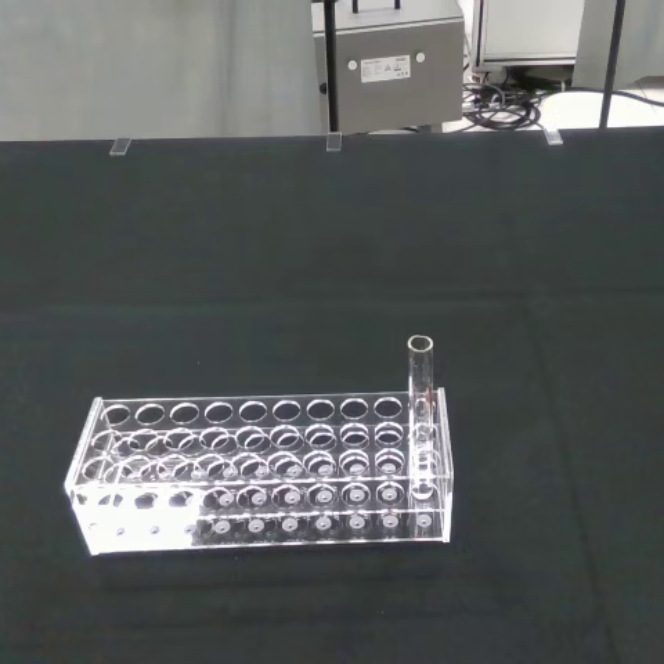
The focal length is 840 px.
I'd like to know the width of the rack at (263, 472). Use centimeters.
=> approximately 10.3 cm
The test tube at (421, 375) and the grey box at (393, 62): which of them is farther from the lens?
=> the grey box
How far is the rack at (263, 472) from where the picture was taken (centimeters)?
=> approximately 58.7 cm
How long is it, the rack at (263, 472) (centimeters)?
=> approximately 25.3 cm
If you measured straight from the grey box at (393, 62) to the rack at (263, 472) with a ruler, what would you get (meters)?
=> approximately 1.376 m
